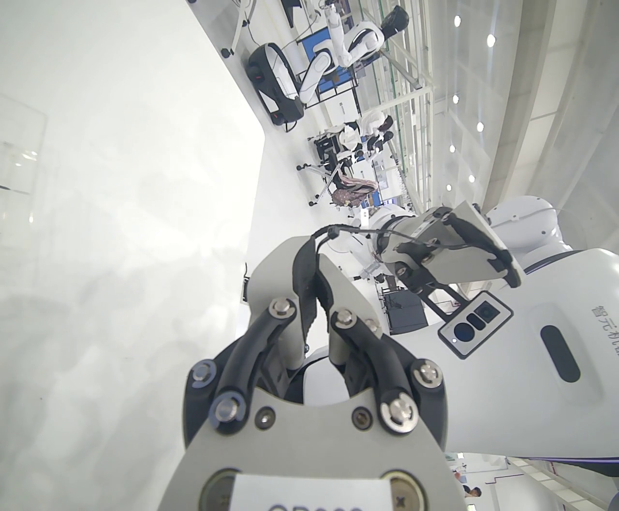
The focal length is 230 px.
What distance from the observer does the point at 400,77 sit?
5.12 m

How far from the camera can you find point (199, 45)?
391mm

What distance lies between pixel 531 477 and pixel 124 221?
6.86 meters

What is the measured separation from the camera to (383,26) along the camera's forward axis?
188.6cm

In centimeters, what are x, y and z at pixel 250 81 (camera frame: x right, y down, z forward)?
(-62.2, -167.3, 214.6)

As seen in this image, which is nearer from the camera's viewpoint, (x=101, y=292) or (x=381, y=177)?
(x=101, y=292)

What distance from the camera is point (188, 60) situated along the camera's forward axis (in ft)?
1.15

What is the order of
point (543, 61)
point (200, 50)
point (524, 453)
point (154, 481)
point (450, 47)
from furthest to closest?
point (450, 47) → point (543, 61) → point (200, 50) → point (524, 453) → point (154, 481)

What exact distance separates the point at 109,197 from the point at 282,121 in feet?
8.67

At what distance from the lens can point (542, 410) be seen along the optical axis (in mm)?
270

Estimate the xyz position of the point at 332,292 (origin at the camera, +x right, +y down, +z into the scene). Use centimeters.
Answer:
(0.8, 1.6, 10.1)

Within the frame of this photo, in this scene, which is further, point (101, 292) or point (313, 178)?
point (313, 178)

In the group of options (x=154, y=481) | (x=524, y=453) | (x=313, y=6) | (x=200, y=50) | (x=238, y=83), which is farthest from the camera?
(x=238, y=83)

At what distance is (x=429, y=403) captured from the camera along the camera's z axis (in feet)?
0.22

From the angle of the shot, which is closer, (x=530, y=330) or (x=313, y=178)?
(x=530, y=330)

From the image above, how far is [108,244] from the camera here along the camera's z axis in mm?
190

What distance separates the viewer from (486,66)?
3.69 meters

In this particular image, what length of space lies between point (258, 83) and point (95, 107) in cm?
247.7

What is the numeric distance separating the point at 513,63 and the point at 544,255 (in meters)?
4.98

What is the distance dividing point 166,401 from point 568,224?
5061 mm

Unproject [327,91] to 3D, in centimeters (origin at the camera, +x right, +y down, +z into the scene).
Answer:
(21.1, -290.1, 398.7)

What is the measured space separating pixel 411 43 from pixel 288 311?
6868mm

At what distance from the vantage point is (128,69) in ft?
0.80
